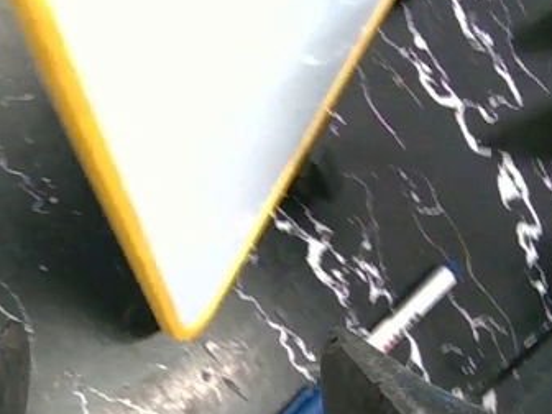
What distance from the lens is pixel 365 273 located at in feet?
1.198

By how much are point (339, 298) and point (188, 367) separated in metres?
0.087

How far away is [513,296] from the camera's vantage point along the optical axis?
0.412 metres

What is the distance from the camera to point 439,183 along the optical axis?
405 mm

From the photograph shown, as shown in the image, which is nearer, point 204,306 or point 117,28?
point 117,28

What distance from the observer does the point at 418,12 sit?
42.8cm

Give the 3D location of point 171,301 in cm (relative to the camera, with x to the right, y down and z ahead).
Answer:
(-3.7, 3.3, 24.5)

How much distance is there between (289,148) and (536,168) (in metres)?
0.205

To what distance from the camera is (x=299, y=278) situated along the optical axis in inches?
13.56

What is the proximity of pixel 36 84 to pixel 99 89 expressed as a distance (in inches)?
6.44

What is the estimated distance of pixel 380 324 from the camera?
14.10 inches

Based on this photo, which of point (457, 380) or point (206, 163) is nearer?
point (206, 163)

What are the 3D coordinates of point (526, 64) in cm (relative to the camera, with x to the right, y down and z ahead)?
(15.1, -8.6, 46.4)

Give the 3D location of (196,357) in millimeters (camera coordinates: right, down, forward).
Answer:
(-35, 66, 308)

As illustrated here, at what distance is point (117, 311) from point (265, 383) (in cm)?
7.7

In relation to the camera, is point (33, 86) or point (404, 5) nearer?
point (33, 86)

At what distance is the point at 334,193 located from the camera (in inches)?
14.43

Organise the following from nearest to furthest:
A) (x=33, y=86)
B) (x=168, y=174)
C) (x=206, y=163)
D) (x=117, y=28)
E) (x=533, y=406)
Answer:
1. (x=117, y=28)
2. (x=168, y=174)
3. (x=206, y=163)
4. (x=33, y=86)
5. (x=533, y=406)

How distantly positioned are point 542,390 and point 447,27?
0.703ft

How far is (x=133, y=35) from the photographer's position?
0.157 meters

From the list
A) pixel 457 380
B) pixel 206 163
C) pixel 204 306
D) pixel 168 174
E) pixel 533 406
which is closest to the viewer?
pixel 168 174

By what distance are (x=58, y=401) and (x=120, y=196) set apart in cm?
12.9

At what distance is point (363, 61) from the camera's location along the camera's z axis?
1.305 ft
